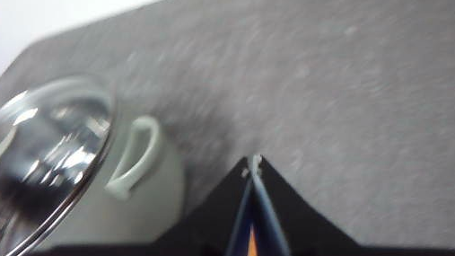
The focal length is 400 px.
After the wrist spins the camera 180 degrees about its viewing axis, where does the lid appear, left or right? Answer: right
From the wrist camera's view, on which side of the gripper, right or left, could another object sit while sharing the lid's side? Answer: left
